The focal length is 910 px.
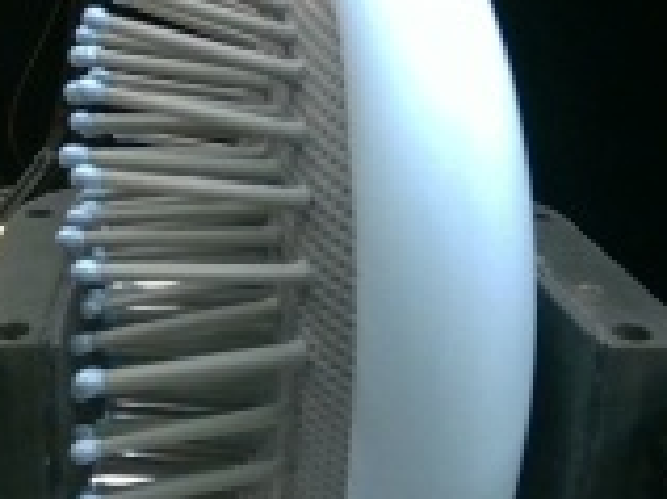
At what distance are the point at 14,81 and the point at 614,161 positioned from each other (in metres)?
0.950

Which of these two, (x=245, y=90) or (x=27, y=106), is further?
(x=27, y=106)

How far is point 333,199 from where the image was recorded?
82 millimetres

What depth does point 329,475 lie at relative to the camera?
0.080 m

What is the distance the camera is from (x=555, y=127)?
45.03 inches

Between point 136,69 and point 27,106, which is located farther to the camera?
point 27,106

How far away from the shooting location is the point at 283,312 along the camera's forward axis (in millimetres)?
86

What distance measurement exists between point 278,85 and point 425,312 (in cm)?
3.0

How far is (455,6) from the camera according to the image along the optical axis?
82 millimetres

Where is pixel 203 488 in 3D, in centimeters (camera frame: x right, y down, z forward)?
(-1.2, 2.2, 8.4)

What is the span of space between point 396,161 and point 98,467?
0.040m

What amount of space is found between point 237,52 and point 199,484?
42mm

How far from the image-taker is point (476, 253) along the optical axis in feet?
0.248

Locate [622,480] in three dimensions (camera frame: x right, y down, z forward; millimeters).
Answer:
(25, 20, 86)

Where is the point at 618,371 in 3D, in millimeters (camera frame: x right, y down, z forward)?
(24, 10, 83)

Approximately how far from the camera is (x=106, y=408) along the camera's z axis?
8.6cm

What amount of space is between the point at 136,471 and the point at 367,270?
3.0cm

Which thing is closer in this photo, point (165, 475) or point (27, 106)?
point (165, 475)

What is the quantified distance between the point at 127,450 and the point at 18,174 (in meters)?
1.584

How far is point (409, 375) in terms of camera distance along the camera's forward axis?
75mm

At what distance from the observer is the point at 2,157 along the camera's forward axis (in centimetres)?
154.2
